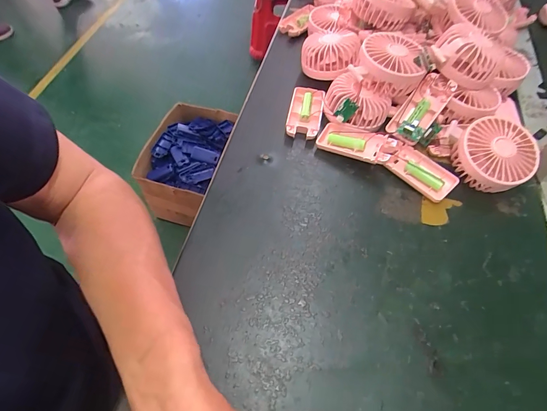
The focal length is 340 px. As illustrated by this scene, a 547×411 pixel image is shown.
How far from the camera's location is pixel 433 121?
0.44 meters

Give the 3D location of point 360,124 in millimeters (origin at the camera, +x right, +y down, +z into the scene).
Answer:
(119, -110, 462)

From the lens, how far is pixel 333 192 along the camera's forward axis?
0.42m

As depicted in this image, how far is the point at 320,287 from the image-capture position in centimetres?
34.9

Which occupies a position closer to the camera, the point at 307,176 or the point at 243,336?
the point at 243,336

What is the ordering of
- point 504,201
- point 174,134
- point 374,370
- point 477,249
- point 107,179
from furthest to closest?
point 174,134 → point 504,201 → point 477,249 → point 107,179 → point 374,370

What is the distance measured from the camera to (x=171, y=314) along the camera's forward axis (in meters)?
0.27

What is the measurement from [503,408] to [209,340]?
0.867 feet

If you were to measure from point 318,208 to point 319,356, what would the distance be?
0.537 feet

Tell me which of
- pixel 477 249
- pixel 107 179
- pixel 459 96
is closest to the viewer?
pixel 107 179

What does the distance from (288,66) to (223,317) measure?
538 mm

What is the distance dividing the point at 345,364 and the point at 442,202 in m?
0.23

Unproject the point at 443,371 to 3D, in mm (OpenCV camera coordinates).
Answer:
(155, 152, 309)

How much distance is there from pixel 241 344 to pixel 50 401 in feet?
0.52

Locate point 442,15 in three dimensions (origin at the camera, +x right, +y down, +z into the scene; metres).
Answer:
(0.257, -0.288, 0.519)

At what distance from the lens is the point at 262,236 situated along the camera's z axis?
383 mm

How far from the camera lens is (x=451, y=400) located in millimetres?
297

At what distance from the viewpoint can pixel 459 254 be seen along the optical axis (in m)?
0.38

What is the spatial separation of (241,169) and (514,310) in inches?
13.16

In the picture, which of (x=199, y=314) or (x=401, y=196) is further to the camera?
(x=401, y=196)

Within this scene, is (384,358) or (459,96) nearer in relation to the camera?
(384,358)

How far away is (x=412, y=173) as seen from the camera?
425 millimetres

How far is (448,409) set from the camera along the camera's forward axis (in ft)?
0.96
